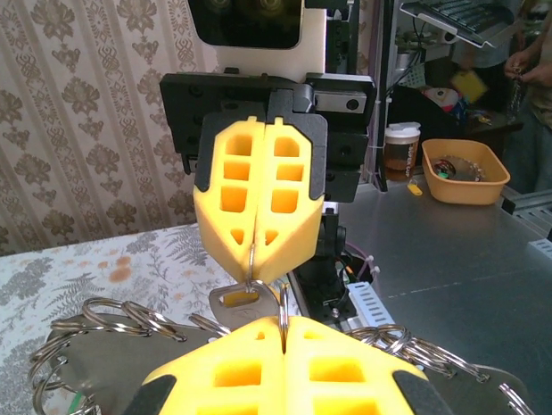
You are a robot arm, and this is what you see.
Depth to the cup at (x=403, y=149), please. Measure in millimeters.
846 mm, roughly.
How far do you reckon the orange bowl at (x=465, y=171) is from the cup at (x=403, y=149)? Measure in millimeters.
They're about 171 mm apart.
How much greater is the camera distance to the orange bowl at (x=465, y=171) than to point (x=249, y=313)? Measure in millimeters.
It's 731 mm farther away.
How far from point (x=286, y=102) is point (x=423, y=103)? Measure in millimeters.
About 1226 mm.
